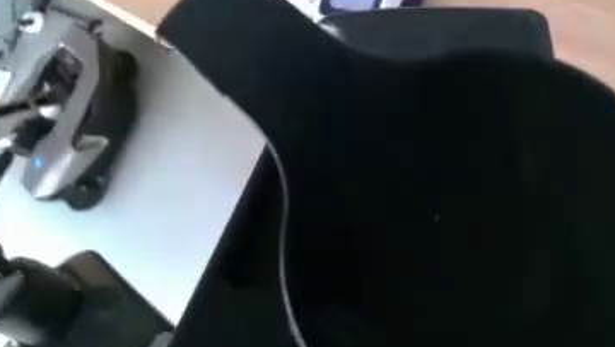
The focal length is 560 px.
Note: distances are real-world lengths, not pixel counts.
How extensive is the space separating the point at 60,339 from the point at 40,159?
1.589 meters

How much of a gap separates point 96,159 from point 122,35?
0.633 meters

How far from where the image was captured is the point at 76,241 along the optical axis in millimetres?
2145

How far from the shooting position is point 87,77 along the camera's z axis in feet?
6.791

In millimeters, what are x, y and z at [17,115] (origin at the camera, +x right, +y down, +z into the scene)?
(-1047, -214, 2107)

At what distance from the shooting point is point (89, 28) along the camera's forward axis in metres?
2.205

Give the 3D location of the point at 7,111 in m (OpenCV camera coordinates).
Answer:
(-1.076, -0.225, 2.094)

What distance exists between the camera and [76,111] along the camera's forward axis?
203.6 cm

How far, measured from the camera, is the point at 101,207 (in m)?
2.132

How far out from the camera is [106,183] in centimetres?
215.6

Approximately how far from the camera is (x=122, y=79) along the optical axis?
2142 mm

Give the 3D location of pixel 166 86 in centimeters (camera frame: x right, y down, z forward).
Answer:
(-52.7, -33.1, 214.1)

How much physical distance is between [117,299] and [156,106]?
5.172 feet

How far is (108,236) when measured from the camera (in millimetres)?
2052

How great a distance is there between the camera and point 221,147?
1877 millimetres

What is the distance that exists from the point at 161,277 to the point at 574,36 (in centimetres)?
158.9

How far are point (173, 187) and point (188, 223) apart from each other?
16.5 centimetres
